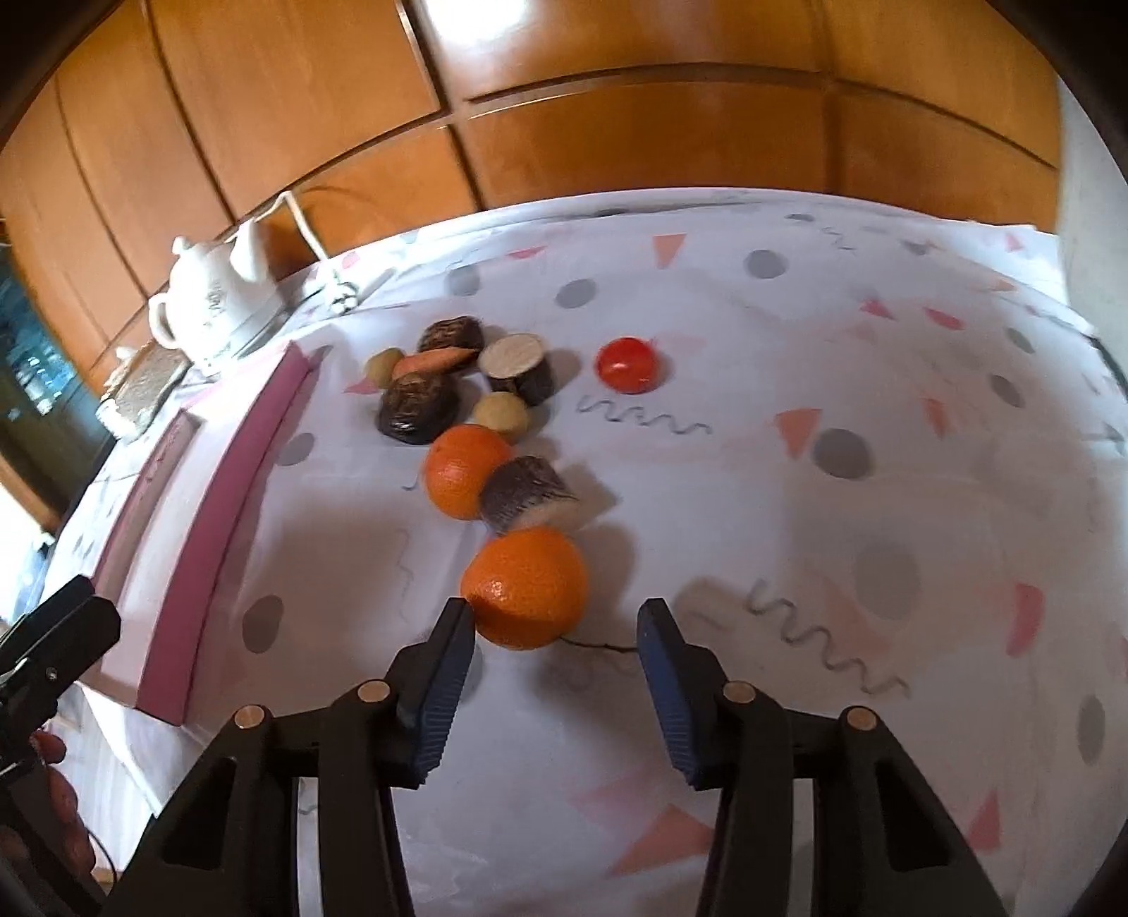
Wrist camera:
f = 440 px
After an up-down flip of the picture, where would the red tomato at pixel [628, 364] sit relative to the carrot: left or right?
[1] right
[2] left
1
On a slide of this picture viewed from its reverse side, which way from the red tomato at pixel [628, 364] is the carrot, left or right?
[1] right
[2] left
1
